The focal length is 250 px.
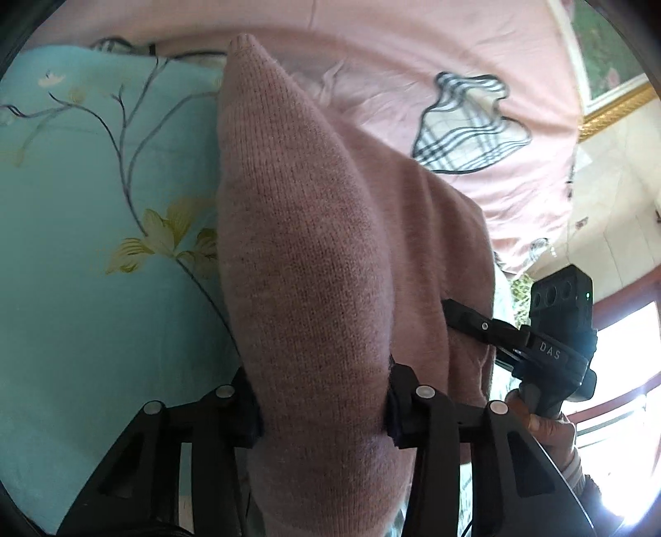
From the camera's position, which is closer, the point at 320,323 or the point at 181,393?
the point at 320,323

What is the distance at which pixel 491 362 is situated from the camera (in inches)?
6.09

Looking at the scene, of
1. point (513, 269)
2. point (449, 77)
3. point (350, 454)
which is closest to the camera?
point (350, 454)

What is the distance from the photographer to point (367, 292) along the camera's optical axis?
3.18 inches

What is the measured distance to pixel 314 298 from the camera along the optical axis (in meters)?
0.075

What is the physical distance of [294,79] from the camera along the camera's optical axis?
0.151 metres

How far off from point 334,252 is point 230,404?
5.9cm

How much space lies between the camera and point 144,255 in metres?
0.094

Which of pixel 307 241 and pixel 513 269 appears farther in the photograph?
pixel 513 269

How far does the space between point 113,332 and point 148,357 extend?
0.065 ft

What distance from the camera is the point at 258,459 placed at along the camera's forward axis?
3.07 inches

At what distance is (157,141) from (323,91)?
0.134m

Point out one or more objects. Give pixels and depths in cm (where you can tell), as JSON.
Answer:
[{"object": "knit garment", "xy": [314, 256], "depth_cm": 7.5}, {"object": "teal sheet", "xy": [83, 248]}, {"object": "bed sheet", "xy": [83, 289]}]

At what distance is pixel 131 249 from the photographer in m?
0.091

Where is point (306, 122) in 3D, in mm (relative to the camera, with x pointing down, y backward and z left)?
(-59, -83, 7)

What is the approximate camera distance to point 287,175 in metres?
0.078

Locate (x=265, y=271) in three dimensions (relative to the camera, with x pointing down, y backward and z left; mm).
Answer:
(-2, -76, 18)

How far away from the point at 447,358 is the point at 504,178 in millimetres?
314
